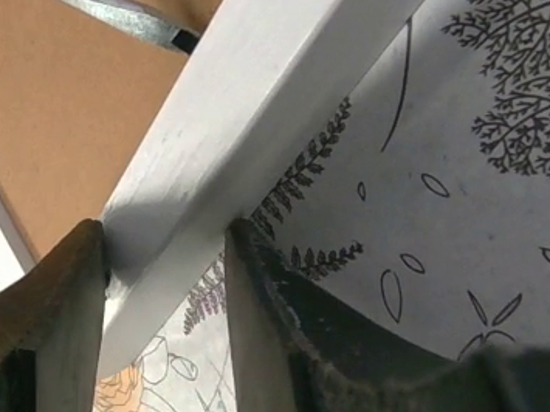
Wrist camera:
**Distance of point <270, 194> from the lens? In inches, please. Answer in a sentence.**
I'd say 5.8 in.

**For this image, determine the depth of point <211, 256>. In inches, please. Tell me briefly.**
Looks like 6.1 in.

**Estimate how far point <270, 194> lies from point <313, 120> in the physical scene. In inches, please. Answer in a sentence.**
The distance is about 1.0 in.

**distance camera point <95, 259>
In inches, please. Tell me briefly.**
Somewhere near 4.8 in.

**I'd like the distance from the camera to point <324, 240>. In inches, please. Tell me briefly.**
Roughly 5.5 in from the viewpoint.

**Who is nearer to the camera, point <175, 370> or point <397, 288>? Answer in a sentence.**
The closer one is point <397, 288>.

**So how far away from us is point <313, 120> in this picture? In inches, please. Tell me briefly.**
Around 5.0 in.

